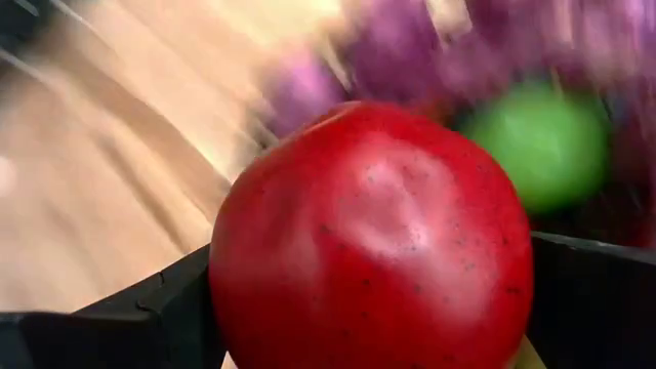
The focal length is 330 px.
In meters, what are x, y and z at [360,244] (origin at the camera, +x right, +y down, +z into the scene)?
(0.005, 0.011, 0.063)

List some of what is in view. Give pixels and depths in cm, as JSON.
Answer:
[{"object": "red apple", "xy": [374, 236], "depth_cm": 6.3}]

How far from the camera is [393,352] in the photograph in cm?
6.1

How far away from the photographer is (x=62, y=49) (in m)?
0.474

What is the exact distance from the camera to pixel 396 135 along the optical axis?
73 millimetres

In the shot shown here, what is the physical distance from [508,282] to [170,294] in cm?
6.5

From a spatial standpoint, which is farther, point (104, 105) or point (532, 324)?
point (104, 105)

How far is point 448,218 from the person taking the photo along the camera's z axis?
65mm

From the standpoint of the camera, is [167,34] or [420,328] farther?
[167,34]

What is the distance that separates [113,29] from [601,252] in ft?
1.876

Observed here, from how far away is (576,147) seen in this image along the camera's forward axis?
0.542 ft

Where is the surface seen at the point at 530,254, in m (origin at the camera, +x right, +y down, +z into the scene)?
(0.043, 0.015, 0.072)

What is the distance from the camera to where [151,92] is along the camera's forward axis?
0.400 metres

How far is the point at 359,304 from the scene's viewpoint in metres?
0.061

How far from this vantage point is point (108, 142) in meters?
0.404

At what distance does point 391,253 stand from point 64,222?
0.479 meters

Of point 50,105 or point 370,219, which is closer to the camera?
point 370,219
